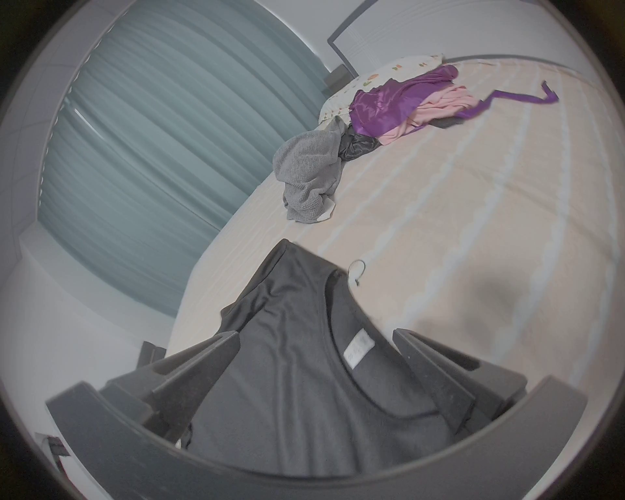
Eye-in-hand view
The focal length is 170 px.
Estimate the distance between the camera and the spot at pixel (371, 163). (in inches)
11.8 inches
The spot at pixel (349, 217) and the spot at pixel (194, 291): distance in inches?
34.6 inches
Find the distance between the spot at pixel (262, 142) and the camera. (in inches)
47.3 inches
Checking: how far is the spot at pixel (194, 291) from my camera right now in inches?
29.8 inches
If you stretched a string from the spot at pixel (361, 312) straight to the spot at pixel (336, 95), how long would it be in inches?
42.9 inches
